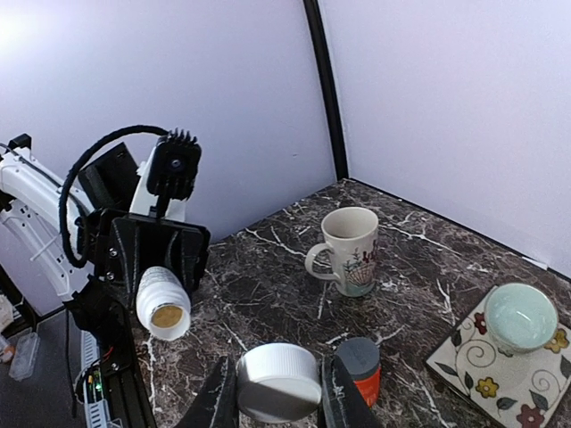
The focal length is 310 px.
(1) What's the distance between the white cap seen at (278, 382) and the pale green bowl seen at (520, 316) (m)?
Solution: about 0.451 metres
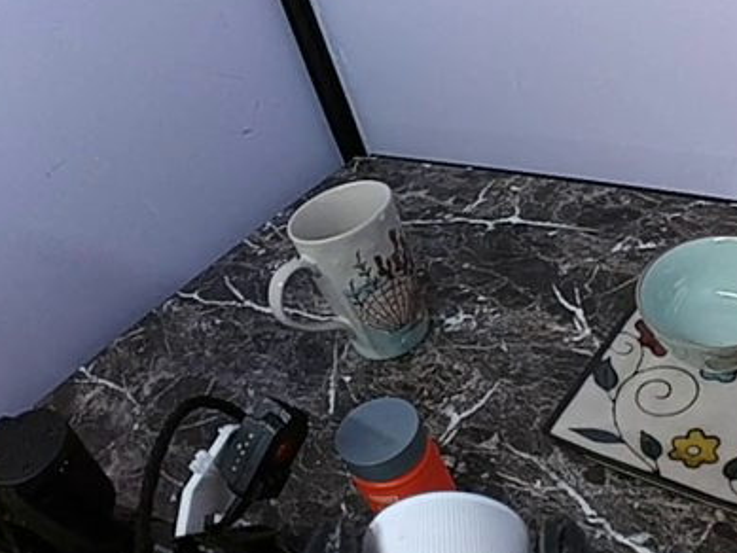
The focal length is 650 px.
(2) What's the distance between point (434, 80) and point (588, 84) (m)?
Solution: about 0.231 metres
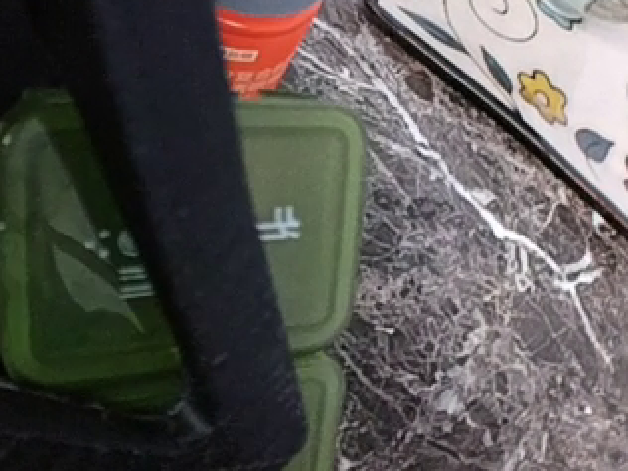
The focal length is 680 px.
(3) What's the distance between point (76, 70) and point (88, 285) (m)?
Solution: about 0.026 metres
